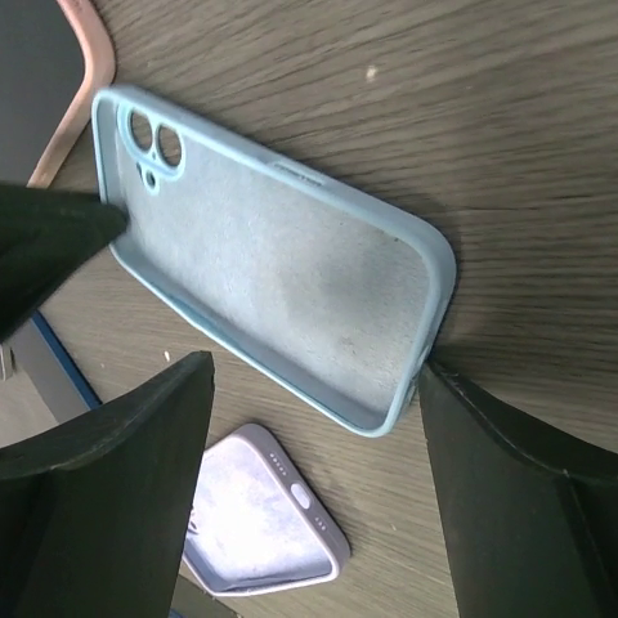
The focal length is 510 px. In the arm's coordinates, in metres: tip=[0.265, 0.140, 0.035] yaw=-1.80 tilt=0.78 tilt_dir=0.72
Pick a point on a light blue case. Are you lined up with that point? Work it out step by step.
Light blue case: at (323, 283)
Spot straight below the gripper: (351, 345)
Gap right in the image ≈ -0.011 m
Gap up in the image ≈ 0.019 m
Image right, in the arm's axes = (cos(yaw), sin(yaw)) = (cos(-1.80), sin(-1.80)) = (-0.227, -0.974)
Image up, in the arm's axes = (-sin(yaw), cos(yaw)) = (0.974, -0.227)
Move = gap right * image right + gap up * image up = -0.011 * (-0.227, -0.974) + 0.019 * (0.974, -0.227) = (0.021, 0.006) m
Target = tip + move = (0.265, 0.140) + (0.021, 0.006) = (0.286, 0.146) m
Length of the move = sqrt(0.021^2 + 0.006^2) = 0.022 m
Lined up (within 0.02 m)? 0.022 >= 0.02, so no
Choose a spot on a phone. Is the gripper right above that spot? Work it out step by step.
Phone: at (31, 61)
Spot straight below the gripper: (351, 345)
Gap right in the image ≈ -0.156 m
Gap up in the image ≈ 0.083 m
Image right, in the arm's axes = (cos(yaw), sin(yaw)) = (cos(-1.80), sin(-1.80)) = (-0.227, -0.974)
Image up, in the arm's axes = (-sin(yaw), cos(yaw)) = (0.974, -0.227)
Move = gap right * image right + gap up * image up = -0.156 * (-0.227, -0.974) + 0.083 * (0.974, -0.227) = (0.116, 0.133) m
Target = tip + move = (0.265, 0.140) + (0.116, 0.133) = (0.381, 0.273) m
Length of the move = sqrt(0.116^2 + 0.133^2) = 0.176 m
Lined up (within 0.02 m)? 0.176 >= 0.02, so no
